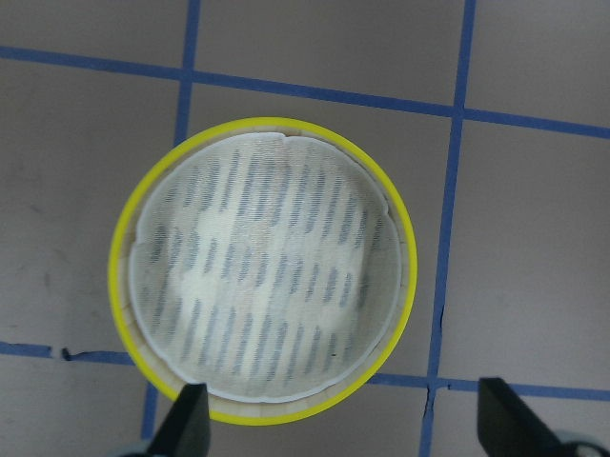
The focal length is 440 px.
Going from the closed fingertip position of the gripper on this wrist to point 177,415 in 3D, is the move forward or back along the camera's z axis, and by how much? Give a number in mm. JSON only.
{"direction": "back", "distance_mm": 38}

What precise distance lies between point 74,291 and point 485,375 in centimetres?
36.0

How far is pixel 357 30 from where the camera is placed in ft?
1.245

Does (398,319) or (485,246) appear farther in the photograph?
(485,246)

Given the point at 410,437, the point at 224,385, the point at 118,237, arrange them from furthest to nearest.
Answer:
1. the point at 410,437
2. the point at 224,385
3. the point at 118,237

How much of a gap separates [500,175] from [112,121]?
33.6cm

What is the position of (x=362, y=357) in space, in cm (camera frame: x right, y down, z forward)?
(4.2, 10.7, 35.5)

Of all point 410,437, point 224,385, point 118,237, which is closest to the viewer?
point 118,237

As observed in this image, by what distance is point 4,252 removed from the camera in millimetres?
355

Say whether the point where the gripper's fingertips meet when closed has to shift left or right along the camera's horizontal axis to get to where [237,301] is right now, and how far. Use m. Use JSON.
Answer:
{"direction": "left", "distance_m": 0.070}

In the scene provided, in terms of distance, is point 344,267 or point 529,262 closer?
point 344,267

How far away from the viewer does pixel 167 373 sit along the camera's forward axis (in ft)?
1.097

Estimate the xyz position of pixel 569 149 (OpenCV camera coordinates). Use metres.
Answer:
(0.234, -0.069, 0.397)

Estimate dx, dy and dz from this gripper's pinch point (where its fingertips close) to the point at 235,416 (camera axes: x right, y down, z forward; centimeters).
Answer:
(-6.8, 8.7, 17.8)

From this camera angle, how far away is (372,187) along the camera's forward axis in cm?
35.6

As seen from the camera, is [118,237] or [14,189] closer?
[118,237]

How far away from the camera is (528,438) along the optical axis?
0.112 meters

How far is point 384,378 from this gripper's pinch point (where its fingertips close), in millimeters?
245

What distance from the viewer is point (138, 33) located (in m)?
0.363

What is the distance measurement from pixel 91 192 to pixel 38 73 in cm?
10.5

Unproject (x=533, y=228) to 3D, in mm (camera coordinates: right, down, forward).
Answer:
(200, 3, 395)

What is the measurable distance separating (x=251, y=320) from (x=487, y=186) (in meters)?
0.236

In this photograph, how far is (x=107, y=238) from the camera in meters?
0.363

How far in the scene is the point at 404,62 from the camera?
0.383 m

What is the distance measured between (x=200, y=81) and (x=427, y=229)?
0.232 m

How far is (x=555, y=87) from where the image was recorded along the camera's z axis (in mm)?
396
